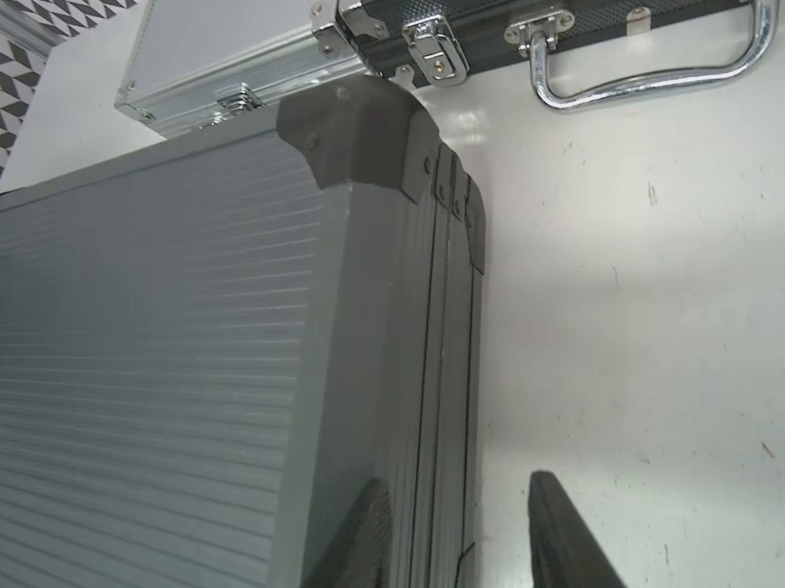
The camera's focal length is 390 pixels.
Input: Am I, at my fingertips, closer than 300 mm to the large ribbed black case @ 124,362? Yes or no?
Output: Yes.
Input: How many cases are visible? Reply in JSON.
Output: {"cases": 3}
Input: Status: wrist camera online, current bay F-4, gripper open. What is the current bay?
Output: F-4
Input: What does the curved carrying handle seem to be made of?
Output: Shiny chrome-like metal
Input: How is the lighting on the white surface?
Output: The white surface is brightly lit, with soft reflections on it.
